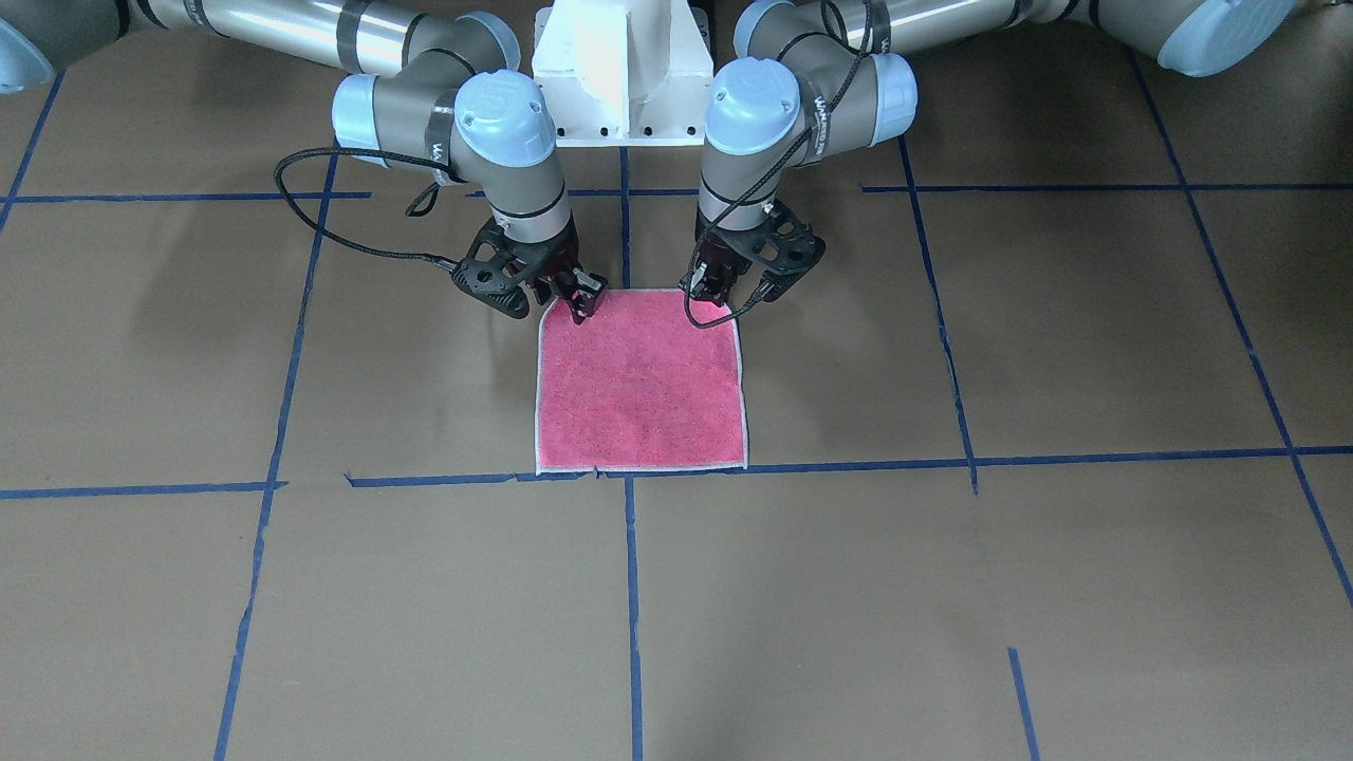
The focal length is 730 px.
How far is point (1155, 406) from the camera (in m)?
0.896
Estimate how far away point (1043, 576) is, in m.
0.808
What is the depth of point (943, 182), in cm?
102.3
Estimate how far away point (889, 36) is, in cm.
74.1
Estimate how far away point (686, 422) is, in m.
0.861
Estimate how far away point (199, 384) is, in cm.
84.9
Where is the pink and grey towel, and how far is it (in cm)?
(626, 381), 88.4 cm
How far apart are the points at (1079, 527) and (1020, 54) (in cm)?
74.4
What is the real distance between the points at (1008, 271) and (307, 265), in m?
0.906
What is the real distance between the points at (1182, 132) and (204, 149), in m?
1.385
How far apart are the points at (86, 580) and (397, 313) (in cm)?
42.2
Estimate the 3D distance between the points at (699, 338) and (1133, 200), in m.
0.654
